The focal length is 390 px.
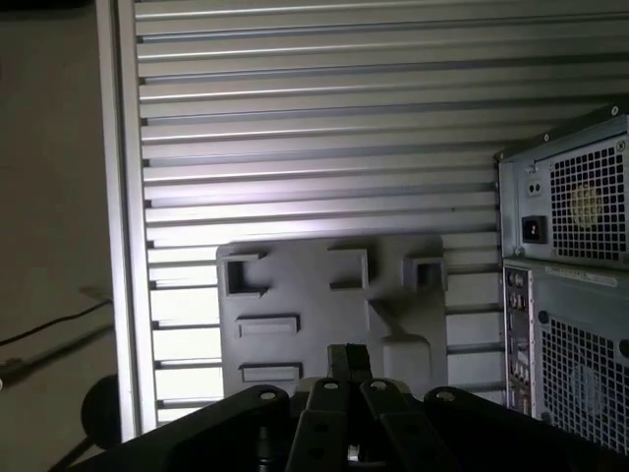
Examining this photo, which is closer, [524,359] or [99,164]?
[524,359]

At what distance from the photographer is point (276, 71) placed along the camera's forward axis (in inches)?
14.63

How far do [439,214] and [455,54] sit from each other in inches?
6.07

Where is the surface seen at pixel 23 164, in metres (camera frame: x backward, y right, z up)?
(-1.184, -0.901, 0.233)

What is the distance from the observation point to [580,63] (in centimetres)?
36.9

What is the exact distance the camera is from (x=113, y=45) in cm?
37.2

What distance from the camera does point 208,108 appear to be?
1.225ft

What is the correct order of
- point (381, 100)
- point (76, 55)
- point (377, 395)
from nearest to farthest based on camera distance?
1. point (377, 395)
2. point (381, 100)
3. point (76, 55)

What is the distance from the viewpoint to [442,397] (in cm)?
10.7

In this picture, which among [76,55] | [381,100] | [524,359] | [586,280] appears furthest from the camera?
[76,55]

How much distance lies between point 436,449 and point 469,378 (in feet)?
1.12

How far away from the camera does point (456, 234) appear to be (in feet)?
1.23

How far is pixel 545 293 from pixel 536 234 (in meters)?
0.06

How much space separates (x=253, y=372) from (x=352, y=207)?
18.1 centimetres

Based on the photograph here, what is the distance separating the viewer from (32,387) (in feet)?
3.97

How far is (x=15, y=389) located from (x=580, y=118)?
157.2 cm

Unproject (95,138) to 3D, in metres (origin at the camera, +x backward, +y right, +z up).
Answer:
(-1.173, -0.668, 0.311)

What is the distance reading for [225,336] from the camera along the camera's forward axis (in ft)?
1.21

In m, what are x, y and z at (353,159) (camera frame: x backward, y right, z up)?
(-0.374, 0.037, 0.077)

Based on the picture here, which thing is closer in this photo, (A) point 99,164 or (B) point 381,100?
(B) point 381,100

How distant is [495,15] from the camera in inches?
14.48

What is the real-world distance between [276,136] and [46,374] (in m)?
1.27

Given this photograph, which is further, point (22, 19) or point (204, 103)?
point (22, 19)
